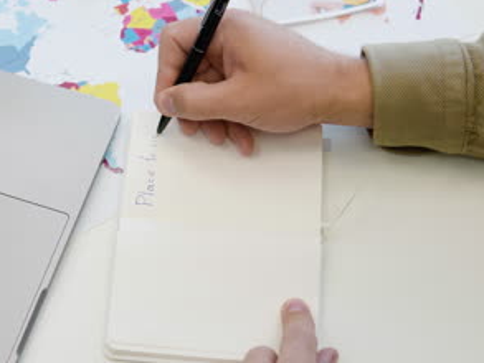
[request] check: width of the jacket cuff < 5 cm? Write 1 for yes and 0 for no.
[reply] 0
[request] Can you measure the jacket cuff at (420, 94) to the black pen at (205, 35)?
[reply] ~15.4 cm.
